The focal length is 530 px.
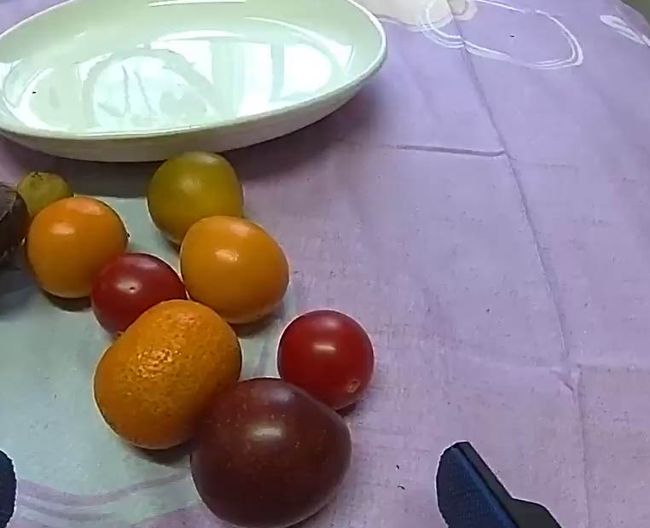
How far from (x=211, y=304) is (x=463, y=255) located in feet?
0.357

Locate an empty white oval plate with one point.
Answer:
(354, 71)

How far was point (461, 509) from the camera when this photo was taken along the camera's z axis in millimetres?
102

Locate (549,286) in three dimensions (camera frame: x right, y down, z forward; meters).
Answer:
(0.096, 0.008, 0.208)

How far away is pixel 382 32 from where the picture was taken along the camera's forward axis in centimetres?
29.2

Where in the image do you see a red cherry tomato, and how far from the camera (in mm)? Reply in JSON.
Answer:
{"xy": [326, 345], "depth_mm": 150}

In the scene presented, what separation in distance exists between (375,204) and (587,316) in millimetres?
105

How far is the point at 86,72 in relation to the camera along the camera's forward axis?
11.95 inches

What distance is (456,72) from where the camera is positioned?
13.44 inches

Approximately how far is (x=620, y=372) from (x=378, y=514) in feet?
0.371

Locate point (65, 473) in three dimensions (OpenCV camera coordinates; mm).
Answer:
(-76, 63, 135)

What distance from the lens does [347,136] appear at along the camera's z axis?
273 millimetres

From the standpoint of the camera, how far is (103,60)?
0.317 meters

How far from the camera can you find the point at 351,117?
28.7 centimetres

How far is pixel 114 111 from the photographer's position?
0.269 metres

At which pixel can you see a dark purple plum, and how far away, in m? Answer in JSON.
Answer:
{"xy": [270, 455], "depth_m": 0.114}

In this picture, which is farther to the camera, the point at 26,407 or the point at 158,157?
the point at 158,157

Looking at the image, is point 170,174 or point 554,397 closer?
point 554,397

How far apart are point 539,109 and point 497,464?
0.805 feet

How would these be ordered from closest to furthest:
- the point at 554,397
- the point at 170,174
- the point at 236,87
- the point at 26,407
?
1. the point at 26,407
2. the point at 554,397
3. the point at 170,174
4. the point at 236,87
